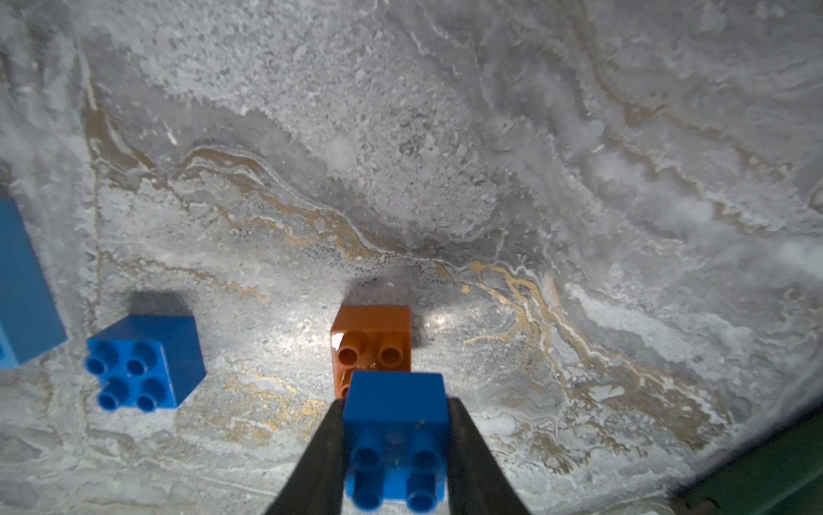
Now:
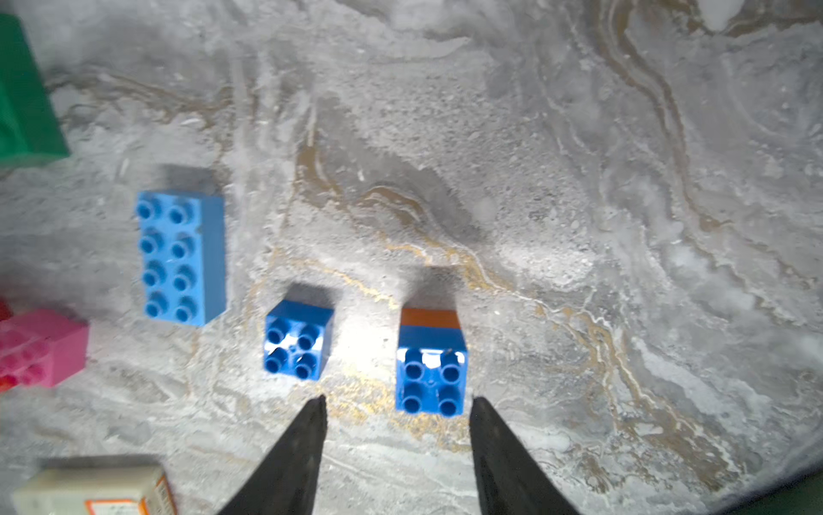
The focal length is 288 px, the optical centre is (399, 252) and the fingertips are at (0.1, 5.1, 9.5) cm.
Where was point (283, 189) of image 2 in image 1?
[82, 175]
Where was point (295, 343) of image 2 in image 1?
[126, 369]
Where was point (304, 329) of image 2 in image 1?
[136, 350]
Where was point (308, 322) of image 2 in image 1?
[141, 339]
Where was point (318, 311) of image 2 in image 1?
[162, 323]
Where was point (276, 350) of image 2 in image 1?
[112, 381]
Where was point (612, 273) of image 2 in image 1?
[523, 206]
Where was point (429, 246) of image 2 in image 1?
[284, 215]
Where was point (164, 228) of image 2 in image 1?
out of view
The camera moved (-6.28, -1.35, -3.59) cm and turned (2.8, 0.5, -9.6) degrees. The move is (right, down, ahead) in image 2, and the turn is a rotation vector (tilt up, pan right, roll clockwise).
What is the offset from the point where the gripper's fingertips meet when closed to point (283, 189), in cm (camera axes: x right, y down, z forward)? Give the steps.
Same point in image 1: (82, 175)
Lens distortion: small
Without the rotation = (82, 175) rotated by (-2.8, -0.5, 9.6) degrees = (98, 138)
Parallax in x = 98 − 283 = -185 px
Pixels from centre = 98 − 399 = -301 px
Depth = (focal length × move right − pixels from centre × move ahead) / parallax = (288 × (-6.28) − (-301) × (-3.59)) / (-185) = (-1808.64 − 1080.59) / (-185) = -2889.23 / (-185) = 15.6 cm
Right of the camera ≈ -6.2 cm
Down from the camera ≈ -3.1 cm
Offset = (right, down, depth) − fingertips = (-6.2, -3.1, 15.6) − (0.1, 5.1, 9.5) = (-6.3, -8.2, 6.1) cm
Is that point where the fingertips would close? no
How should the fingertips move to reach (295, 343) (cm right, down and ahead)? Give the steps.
Same point in image 1: (126, 369)
Lens distortion: small
Without the rotation = (126, 369) rotated by (-2.8, -0.5, 9.6) degrees = (99, 338)
Parallax in x = 99 − 295 = -196 px
Pixels from centre = 99 − 399 = -300 px
Depth = (focal length × move right − pixels from centre × move ahead) / parallax = (288 × (-6.28) − (-300) × (-3.59)) / (-196) = (-1808.64 − 1077) / (-196) = -2885.64 / (-196) = 14.7 cm
Right of the camera ≈ -5.3 cm
Down from the camera ≈ 4.3 cm
Offset = (right, down, depth) − fingertips = (-5.3, 4.3, 14.7) − (0.1, 5.1, 9.5) = (-5.4, -0.8, 5.2) cm
Is that point where the fingertips would close? no
